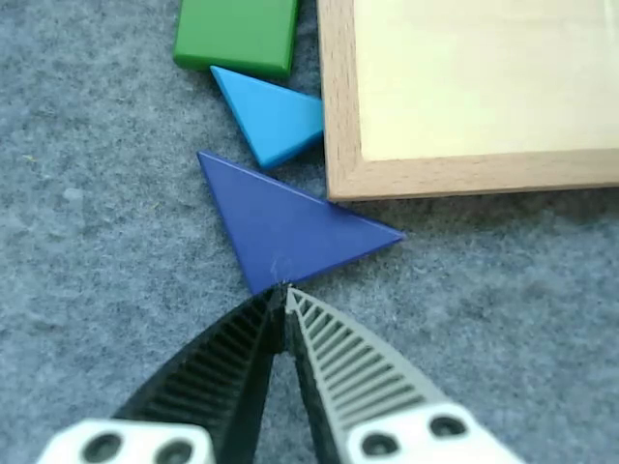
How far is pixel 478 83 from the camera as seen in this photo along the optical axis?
13.0 cm

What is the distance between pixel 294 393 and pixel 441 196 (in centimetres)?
7.3

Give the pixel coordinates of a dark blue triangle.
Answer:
(285,227)

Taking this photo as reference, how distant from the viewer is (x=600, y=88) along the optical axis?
0.419ft

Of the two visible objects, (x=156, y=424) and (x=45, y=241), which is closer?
(x=156, y=424)

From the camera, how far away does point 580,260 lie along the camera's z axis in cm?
12.7

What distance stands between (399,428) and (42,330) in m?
0.117

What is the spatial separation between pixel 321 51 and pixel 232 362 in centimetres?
8.4

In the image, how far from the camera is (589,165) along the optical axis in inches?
4.80

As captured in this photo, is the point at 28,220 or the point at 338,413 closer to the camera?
the point at 338,413

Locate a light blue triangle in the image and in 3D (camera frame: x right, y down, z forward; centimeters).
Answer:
(276, 121), at (-1.0, -3.2, 12.7)

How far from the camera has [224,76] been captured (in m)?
0.129

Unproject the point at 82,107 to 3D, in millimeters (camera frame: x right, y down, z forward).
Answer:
(-72, -39, 139)

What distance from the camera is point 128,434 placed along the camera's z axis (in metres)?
0.070

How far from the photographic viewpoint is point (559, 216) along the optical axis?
12.8cm

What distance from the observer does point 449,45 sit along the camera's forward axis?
131mm

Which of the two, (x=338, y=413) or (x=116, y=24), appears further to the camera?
(x=116, y=24)

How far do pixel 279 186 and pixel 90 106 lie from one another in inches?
2.65

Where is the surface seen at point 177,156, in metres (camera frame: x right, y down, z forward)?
(-0.041, -0.023, 0.136)
